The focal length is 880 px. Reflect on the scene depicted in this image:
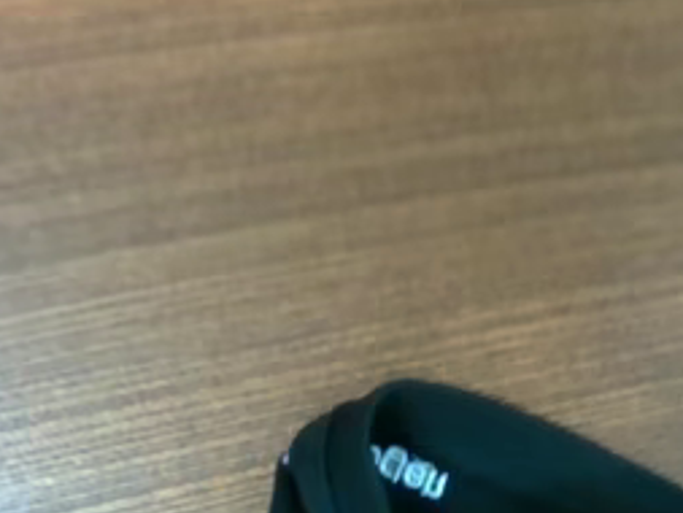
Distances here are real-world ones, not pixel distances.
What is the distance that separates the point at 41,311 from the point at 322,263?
8.3 cm

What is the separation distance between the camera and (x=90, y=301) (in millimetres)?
272

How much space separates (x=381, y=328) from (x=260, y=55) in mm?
100

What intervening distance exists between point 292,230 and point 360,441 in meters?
0.073

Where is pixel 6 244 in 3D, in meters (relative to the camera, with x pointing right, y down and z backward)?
(-0.098, -0.003, -0.279)

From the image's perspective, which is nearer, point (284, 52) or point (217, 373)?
point (217, 373)

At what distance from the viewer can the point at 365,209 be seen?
280mm

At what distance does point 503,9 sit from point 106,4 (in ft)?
0.430

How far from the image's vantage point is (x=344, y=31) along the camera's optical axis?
11.87 inches

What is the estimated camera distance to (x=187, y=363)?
0.869ft

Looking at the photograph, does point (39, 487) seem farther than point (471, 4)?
No

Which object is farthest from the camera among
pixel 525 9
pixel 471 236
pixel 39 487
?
pixel 525 9

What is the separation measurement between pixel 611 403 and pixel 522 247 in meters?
0.057

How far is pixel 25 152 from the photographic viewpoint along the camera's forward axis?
28.9 centimetres

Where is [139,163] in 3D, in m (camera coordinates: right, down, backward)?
(-0.061, -0.028, -0.287)

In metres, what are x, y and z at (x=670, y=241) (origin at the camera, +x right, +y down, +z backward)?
(0.107, -0.005, -0.274)

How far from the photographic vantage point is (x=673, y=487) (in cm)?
24.4

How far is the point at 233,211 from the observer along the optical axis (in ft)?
0.921

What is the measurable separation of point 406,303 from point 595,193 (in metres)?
0.073

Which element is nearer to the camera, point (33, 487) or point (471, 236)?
point (33, 487)

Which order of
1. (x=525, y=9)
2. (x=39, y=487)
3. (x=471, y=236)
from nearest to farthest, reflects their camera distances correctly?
(x=39, y=487) < (x=471, y=236) < (x=525, y=9)

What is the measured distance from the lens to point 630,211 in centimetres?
27.8

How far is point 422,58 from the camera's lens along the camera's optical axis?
0.298 metres
